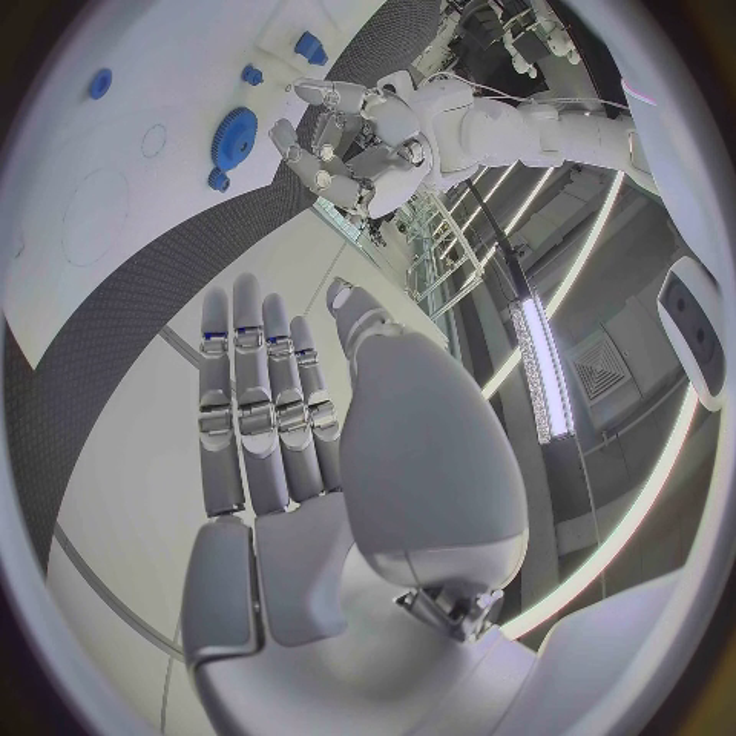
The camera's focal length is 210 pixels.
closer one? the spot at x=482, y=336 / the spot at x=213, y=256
spot at x=213, y=256
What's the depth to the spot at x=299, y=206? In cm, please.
53.3
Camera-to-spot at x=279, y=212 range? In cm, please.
43.0
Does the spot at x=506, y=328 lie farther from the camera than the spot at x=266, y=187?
yep
